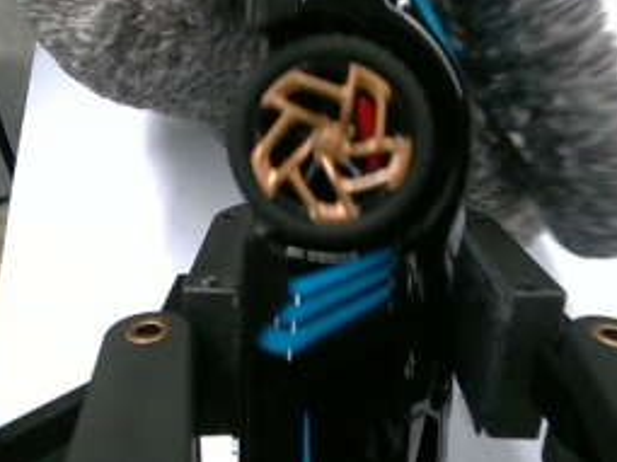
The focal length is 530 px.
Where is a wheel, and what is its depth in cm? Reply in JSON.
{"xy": [330, 119], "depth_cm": 6.9}
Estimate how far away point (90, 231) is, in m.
0.198
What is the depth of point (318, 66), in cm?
6.8
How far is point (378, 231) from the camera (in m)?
0.069
